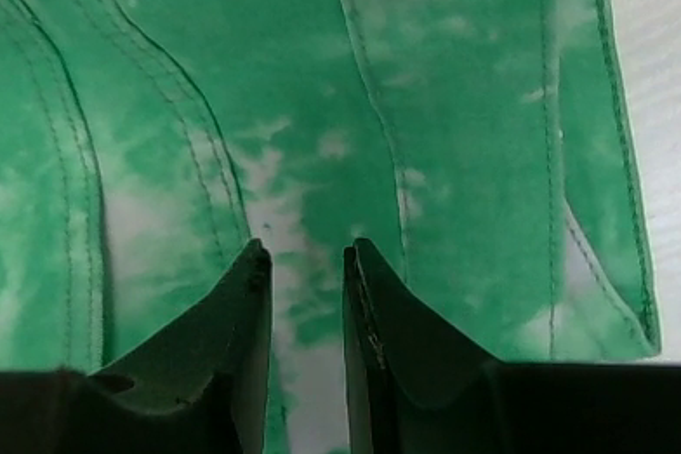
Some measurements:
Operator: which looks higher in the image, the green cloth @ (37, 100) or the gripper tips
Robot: the green cloth @ (37, 100)
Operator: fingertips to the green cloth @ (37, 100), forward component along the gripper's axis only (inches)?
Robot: about 1.9 in
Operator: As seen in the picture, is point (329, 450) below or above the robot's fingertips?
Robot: below
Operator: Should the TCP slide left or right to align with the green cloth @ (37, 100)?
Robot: left
